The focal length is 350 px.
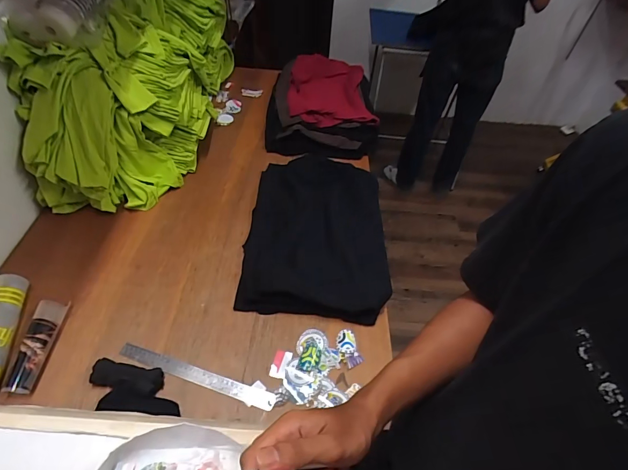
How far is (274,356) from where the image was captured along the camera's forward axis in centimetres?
73.1

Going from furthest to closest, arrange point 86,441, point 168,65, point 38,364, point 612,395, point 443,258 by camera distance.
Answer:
1. point 443,258
2. point 168,65
3. point 38,364
4. point 86,441
5. point 612,395

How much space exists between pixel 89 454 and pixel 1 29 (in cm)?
91.2

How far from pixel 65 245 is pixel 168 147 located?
367 millimetres

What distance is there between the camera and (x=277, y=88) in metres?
1.25

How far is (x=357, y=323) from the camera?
79.0 cm

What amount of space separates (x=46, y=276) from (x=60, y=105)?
15.55 inches

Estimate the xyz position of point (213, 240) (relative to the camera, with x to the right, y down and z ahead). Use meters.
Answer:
(-0.257, 0.016, 0.908)

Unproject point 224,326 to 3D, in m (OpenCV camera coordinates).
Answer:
(-0.194, 0.199, 0.761)

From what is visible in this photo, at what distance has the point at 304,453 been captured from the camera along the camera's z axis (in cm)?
27.8

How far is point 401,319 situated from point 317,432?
4.833 feet

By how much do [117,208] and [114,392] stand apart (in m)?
0.51

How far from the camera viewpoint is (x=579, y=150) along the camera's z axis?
271 millimetres

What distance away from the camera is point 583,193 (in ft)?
0.85

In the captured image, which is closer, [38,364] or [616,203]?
[616,203]

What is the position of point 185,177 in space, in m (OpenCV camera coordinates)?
(-0.375, -0.167, 1.034)

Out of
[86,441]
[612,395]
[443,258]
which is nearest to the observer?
[612,395]

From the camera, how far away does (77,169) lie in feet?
2.73

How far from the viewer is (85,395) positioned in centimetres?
64.7

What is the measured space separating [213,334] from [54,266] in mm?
416

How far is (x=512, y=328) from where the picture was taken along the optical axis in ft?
1.02

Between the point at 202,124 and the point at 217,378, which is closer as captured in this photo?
the point at 217,378

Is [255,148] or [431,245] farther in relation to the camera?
[431,245]
